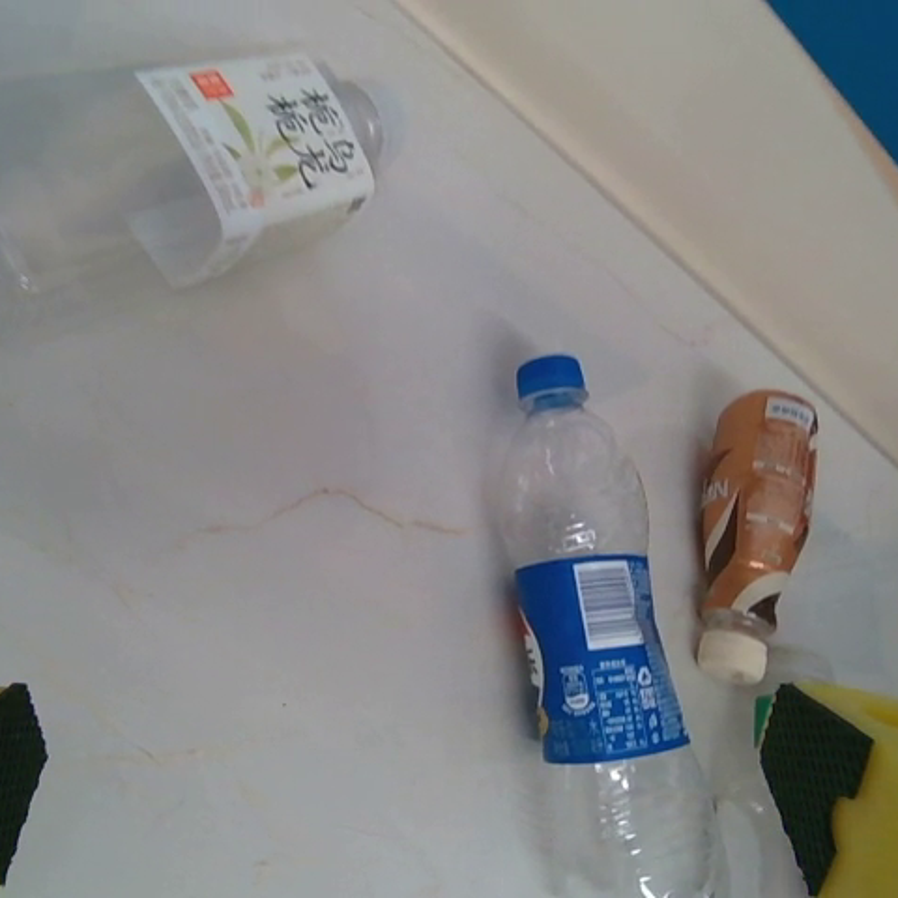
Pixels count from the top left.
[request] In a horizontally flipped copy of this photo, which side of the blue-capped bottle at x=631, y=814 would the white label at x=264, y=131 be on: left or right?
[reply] Right
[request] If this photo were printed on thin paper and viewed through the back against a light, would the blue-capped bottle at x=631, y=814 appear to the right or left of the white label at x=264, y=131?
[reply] Left
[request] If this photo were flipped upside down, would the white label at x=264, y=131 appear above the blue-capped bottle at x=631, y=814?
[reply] No
